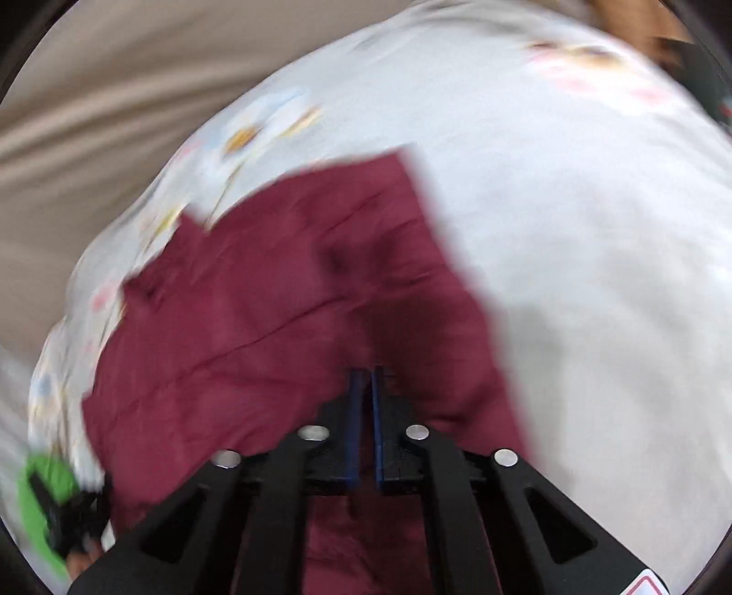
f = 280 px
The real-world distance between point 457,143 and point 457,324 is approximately 15.9 centimeters.
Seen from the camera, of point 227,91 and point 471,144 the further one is point 227,91.
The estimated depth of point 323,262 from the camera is 16.8 centimeters.
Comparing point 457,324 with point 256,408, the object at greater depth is point 256,408.
